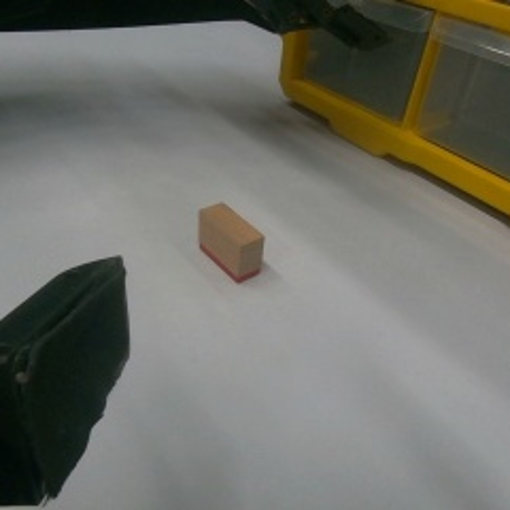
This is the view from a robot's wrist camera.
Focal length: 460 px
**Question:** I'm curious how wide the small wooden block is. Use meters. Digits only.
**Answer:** 0.027

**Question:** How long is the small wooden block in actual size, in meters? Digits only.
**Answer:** 0.042

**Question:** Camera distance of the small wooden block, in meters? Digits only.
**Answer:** 0.223

